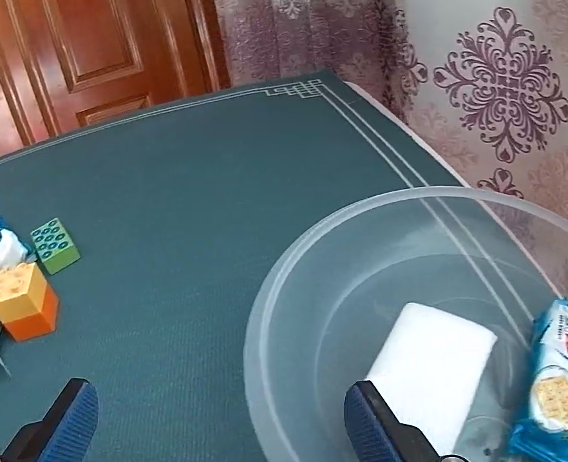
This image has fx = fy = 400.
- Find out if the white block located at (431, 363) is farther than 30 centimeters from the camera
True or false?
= False.
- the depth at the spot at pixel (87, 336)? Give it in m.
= 0.219
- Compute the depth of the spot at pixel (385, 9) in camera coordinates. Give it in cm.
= 51.8
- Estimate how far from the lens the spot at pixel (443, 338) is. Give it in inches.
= 5.9
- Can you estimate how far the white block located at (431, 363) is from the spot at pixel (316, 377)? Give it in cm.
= 6.3
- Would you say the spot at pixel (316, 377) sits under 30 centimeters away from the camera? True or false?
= True.
